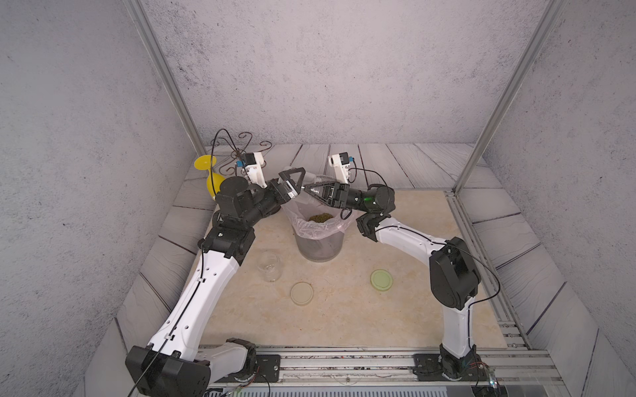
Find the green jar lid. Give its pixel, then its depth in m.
(380, 279), 0.926 m
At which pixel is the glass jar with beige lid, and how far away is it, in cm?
(270, 269), 86.7 cm
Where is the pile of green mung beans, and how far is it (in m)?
(324, 216), 1.028 m
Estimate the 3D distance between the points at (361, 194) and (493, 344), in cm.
65.2
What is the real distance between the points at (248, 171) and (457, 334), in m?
0.628
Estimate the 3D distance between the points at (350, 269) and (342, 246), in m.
0.105
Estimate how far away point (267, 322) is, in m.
0.841
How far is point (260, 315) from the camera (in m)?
0.854
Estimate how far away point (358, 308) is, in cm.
86.8
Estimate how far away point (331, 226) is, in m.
0.765
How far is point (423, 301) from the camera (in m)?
0.883
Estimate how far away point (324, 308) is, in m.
0.869
